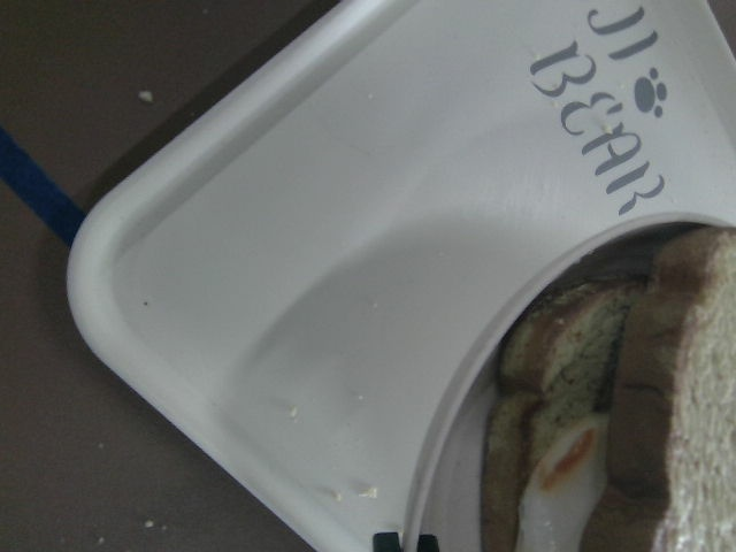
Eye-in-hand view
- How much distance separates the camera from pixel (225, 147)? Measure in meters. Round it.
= 0.17
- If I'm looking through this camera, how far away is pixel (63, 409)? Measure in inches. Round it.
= 6
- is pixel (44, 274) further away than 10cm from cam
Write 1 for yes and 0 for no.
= 1
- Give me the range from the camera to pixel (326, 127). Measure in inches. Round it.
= 7
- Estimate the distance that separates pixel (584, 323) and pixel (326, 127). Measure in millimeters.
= 104
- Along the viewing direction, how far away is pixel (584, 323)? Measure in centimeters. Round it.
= 16
